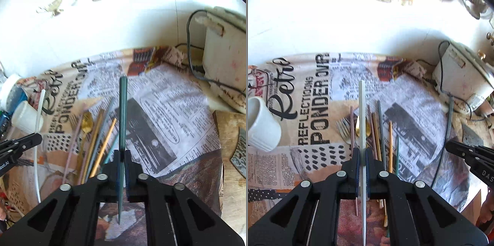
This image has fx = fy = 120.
Q: Give an estimate of the distance between the silver fork at x=343, y=129 and pixel x=445, y=51.
A: roughly 0.471 m
Q: The silver fork at x=343, y=129 — depth?
A: It's roughly 0.246 m from the lens.
Q: Would you say pixel x=322, y=124 or pixel x=432, y=63 is farther from the camera?
A: Pixel x=432, y=63 lies farther out.
